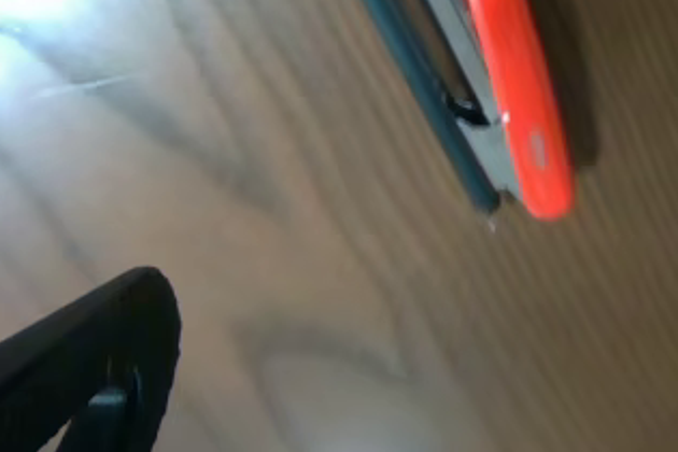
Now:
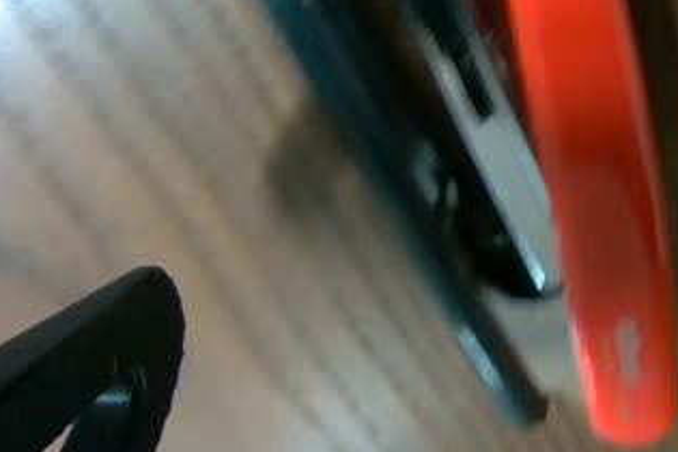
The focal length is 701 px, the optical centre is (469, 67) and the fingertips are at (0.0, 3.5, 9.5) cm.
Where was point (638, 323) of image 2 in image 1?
[541, 131]
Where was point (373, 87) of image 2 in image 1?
[394, 22]
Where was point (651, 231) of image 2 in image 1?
[542, 81]
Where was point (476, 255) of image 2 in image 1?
[455, 105]
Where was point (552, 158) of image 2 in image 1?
[486, 41]
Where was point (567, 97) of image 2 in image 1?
[490, 7]
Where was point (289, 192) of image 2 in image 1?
[348, 89]
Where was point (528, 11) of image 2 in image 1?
out of view
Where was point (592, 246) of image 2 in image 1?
[512, 89]
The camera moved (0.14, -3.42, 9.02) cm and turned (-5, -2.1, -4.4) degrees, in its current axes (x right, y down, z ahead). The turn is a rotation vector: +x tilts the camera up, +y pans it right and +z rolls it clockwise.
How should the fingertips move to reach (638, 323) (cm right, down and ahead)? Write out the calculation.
In image 1: (541, 131)
Lens distortion: small
Without the rotation = (541, 131) rotated by (5, 2.1, 4.4) degrees = (564, 76)
Shift in y = 76 − 323 = -247 px
Pixels from centre = 76 − 67 = 9 px
Depth = (focal length × move down − pixels from centre × move ahead) / shift = (701 × (-3.42) − 9 × 9.02) / (-247) = (-2397.42 − 81.18) / (-247) = -2478.6 / (-247) = 10.0 cm
Right of the camera = (x − centre x) × depth / focal length = (638 − 469) × 10.0 / 701 = 2.4 cm
Down from the camera = (y − centre y) × depth / focal length = (323 − 67) × 10.0 / 701 = 3.7 cm
From the fingertips = (right, down, depth) − fingertips = (2.4, 3.7, 10.0) − (0.0, 3.5, 9.5) = (2.4, 0.2, 0.5) cm
Between the fingers? maybe
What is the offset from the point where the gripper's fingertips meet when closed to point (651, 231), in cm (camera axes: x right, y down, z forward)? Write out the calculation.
In image 1: (542, 81)
Lens distortion: small
Without the rotation = (542, 81) rotated by (5, 2.1, 4.4) degrees = (569, 26)
Shift in y = 26 − 231 = -205 px
Pixels from centre = 26 − 67 = -41 px
Depth = (focal length × move down − pixels from centre × move ahead) / shift = (701 × (-3.42) − (-41) × 9.02) / (-205) = (-2397.42 − (-369.82)) / (-205) = -2027.6 / (-205) = 9.9 cm
Right of the camera = (x − centre x) × depth / focal length = (651 − 469) × 9.9 / 701 = 2.6 cm
Down from the camera = (y − centre y) × depth / focal length = (231 − 67) × 9.9 / 701 = 2.3 cm
From the fingertips = (right, down, depth) − fingertips = (2.6, 2.3, 9.9) − (0.0, 3.5, 9.5) = (2.6, -1.2, 0.4) cm
Between the fingers? maybe
